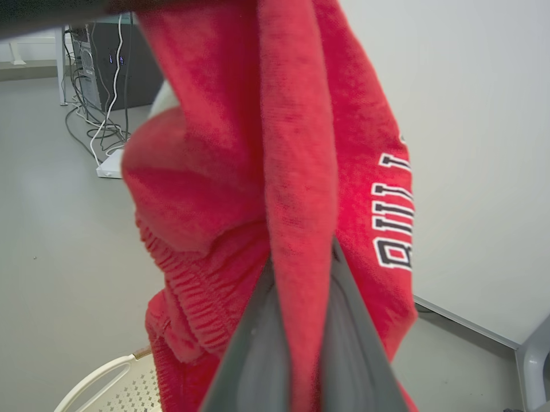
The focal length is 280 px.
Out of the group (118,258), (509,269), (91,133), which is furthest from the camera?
(91,133)

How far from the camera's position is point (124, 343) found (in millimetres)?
594

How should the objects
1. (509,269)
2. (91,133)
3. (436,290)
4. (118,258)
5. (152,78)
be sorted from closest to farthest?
(509,269)
(436,290)
(118,258)
(91,133)
(152,78)

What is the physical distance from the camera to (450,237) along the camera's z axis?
54.7cm

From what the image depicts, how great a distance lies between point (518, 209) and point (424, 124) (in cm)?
23.2

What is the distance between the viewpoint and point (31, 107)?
5.505 ft

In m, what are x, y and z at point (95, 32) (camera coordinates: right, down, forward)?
(-0.846, -0.821, 1.378)

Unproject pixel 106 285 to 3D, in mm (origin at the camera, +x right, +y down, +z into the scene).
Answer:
(-399, 191, 709)

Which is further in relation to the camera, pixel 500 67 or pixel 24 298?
pixel 24 298

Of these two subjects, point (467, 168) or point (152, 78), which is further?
point (152, 78)

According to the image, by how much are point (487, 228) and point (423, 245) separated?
5.16 inches

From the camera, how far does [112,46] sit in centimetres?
146.9

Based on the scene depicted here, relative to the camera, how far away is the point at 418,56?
0.454 m

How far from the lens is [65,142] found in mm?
1335

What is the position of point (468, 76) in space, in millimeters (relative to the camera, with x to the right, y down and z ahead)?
(321, -216, 423)

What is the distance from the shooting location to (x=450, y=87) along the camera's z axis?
0.444 meters

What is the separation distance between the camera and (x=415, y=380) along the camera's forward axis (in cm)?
55.9

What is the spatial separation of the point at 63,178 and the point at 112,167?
0.536 ft

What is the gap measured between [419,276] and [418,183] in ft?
0.759

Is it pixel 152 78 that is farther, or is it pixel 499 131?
pixel 152 78

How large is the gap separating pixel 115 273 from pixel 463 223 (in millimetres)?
818

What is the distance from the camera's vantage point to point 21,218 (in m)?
0.891

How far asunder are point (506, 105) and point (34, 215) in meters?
1.228
